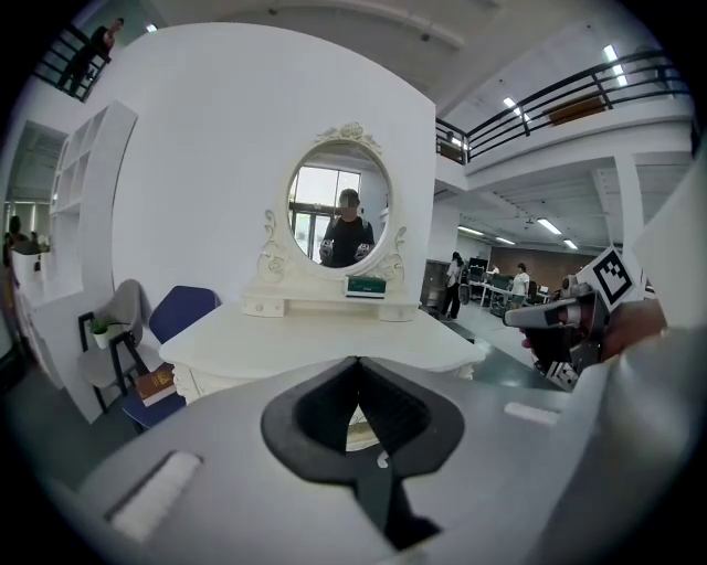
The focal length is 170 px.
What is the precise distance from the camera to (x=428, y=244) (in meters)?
0.811

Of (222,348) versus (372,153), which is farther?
(372,153)

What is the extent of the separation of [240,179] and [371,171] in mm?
576

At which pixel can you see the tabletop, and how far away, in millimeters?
(331, 337), 512 millimeters

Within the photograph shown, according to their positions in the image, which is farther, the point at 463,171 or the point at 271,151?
the point at 463,171

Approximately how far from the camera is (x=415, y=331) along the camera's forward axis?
1.989 ft

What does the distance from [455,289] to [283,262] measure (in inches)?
152.26

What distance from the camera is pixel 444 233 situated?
153.24 inches

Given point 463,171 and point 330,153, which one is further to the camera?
point 463,171

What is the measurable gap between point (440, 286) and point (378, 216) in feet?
12.152

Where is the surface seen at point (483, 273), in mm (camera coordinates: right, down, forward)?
(4454, -238, 5010)

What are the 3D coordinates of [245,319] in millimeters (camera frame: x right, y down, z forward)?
(-397, 143, 527)

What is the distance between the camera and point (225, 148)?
1.686 ft

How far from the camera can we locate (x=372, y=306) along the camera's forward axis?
2.318 ft

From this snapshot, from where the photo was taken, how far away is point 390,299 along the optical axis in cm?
68.1

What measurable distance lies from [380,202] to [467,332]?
2.887 m

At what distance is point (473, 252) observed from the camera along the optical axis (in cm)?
489.9

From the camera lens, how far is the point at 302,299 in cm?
58.8
